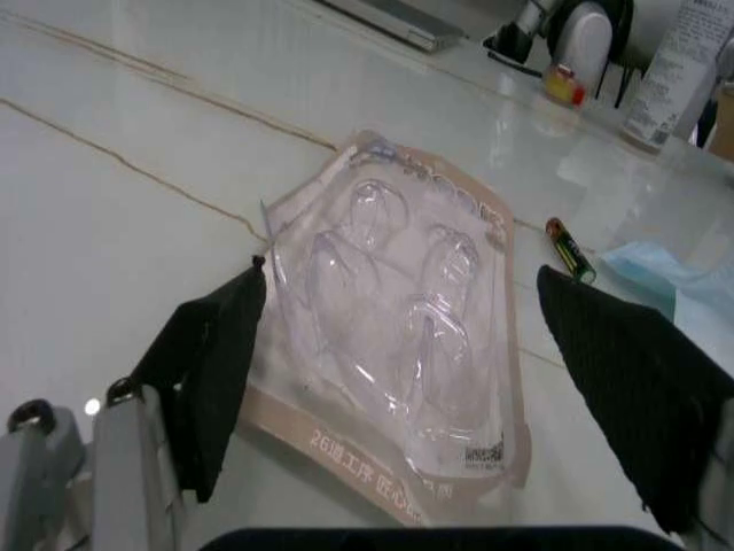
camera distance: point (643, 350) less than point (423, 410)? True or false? true
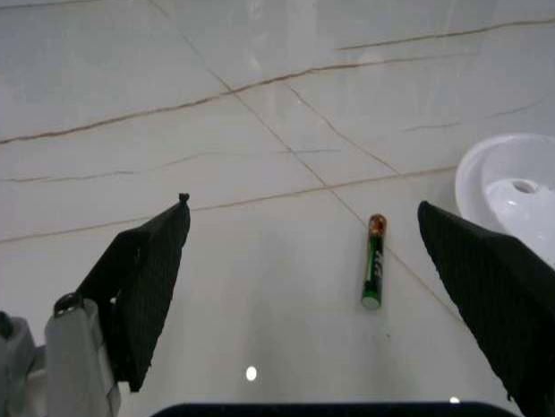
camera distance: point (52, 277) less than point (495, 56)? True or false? true
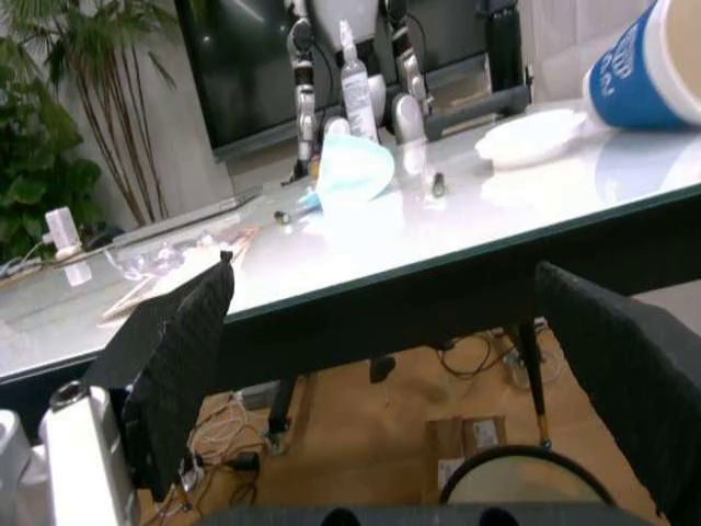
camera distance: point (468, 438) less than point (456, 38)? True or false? true
